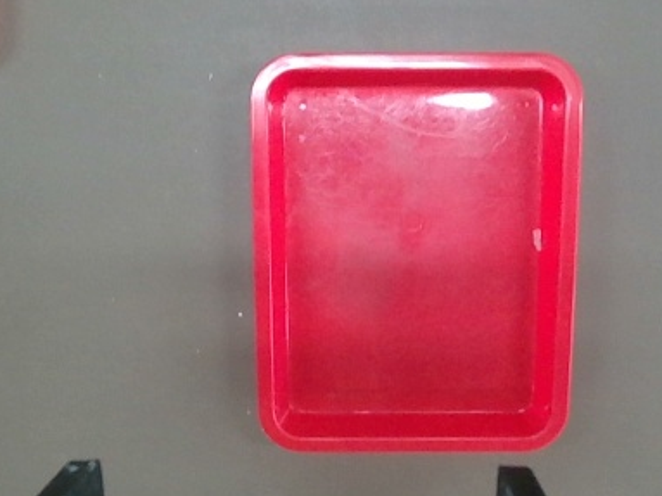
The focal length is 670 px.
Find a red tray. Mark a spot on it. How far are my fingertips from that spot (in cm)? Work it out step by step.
Where the fingertips would meet: at (307, 481), depth ≈ 16.4 cm
Red tray: at (417, 253), depth ≈ 57.4 cm
Ahead = object depth - fingertip depth = 57.4 - 16.4 = 41.0 cm
Right of the fingertips ≈ 6.7 cm
Down from the fingertips ≈ -4.6 cm
Straight-line distance = √(ahead² + right² + down²) = √(41.0² + 6.7² + (-4.6)²) = 41.8 cm
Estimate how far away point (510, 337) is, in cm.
58.4
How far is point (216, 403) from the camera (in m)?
0.597
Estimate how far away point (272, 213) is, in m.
0.545
